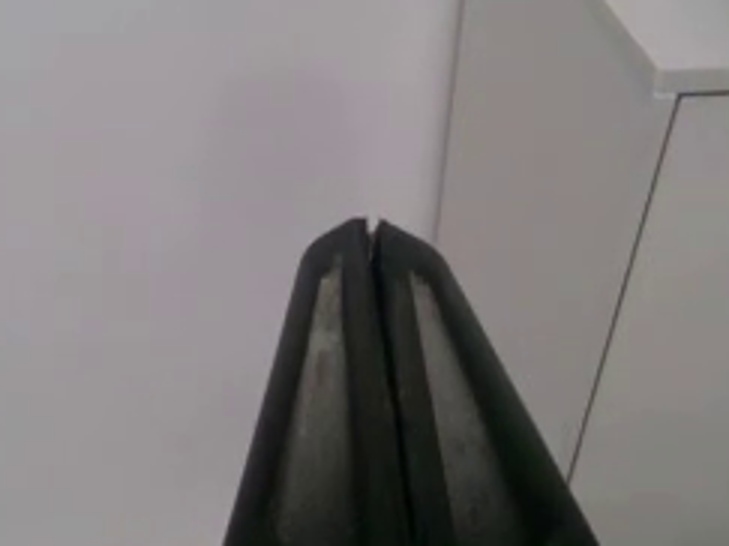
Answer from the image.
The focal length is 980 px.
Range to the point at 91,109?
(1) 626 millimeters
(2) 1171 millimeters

(1) 626 millimeters

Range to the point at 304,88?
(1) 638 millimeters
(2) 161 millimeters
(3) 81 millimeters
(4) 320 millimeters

(1) 638 millimeters

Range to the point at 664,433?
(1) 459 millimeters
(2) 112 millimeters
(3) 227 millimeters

(1) 459 millimeters

